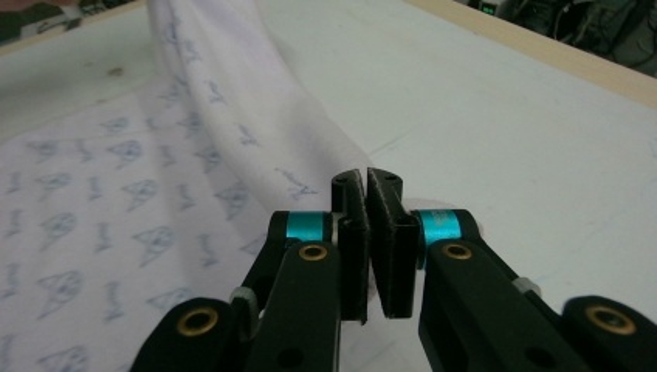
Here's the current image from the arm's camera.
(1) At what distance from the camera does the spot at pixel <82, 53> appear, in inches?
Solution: 16.8 in.
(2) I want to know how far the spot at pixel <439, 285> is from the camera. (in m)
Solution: 0.065 m.
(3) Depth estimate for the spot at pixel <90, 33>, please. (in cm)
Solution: 46.3 cm.
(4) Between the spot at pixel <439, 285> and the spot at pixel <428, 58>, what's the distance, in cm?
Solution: 30.5 cm.
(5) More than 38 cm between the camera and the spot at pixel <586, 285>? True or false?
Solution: False.
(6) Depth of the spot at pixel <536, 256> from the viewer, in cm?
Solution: 18.9 cm.
